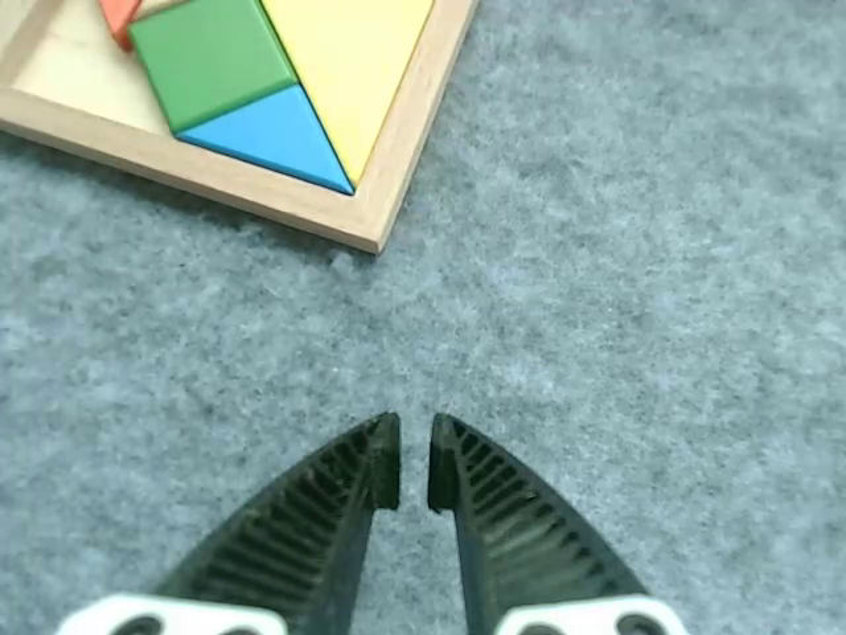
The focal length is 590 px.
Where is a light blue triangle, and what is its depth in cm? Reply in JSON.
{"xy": [274, 132], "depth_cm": 15.0}
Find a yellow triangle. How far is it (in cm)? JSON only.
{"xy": [348, 46], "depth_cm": 15.8}
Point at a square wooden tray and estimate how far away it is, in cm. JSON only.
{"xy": [74, 95], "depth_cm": 15.9}
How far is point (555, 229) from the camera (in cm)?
15.7
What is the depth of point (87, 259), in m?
0.151
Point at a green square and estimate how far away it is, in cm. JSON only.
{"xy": [213, 56], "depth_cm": 15.4}
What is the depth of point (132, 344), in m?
0.146
